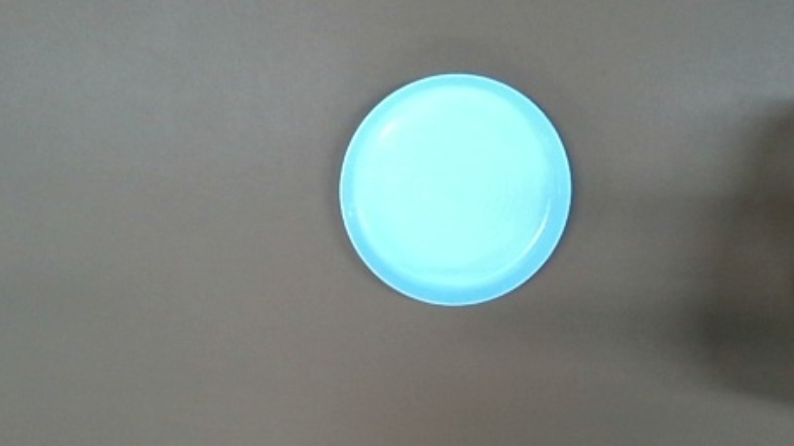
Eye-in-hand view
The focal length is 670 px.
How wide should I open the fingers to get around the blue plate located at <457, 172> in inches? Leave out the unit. 7.3
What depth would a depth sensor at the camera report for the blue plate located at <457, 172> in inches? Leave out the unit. 21.5
